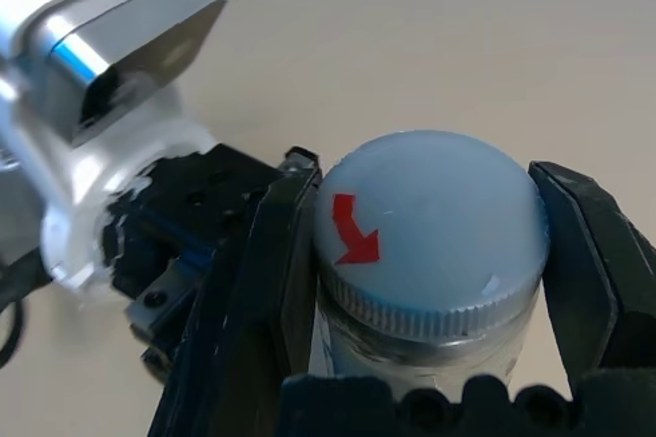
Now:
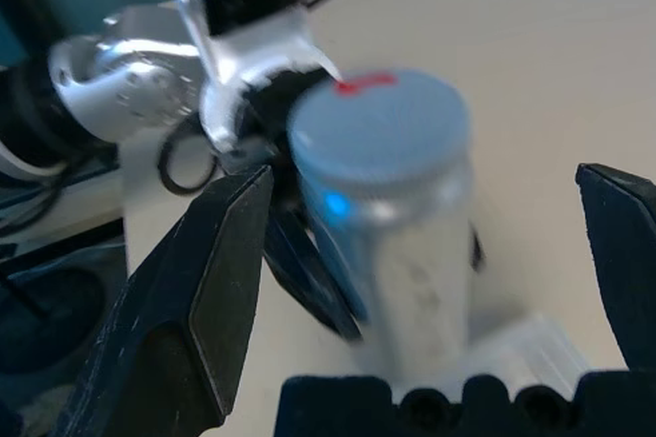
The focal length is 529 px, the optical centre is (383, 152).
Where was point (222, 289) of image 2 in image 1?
on the gripper
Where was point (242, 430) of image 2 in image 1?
out of view
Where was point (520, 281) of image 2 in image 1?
hidden
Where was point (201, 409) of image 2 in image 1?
on the gripper
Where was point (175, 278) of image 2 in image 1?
on the gripper
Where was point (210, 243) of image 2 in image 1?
on the gripper
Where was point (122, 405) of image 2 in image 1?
on the gripper
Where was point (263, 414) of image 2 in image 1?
out of view
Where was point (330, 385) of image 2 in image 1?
on the gripper
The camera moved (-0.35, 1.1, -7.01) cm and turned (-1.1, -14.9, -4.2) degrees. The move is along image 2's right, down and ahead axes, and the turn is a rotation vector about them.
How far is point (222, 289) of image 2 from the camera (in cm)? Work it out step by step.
Match in image 1: it moves with the camera, so can't triangulate
Estimated depth ≈ 9.4 cm
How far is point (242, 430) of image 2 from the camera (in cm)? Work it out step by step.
Match in image 1: out of view, so can't triangulate
Estimated depth ≈ 28.4 cm
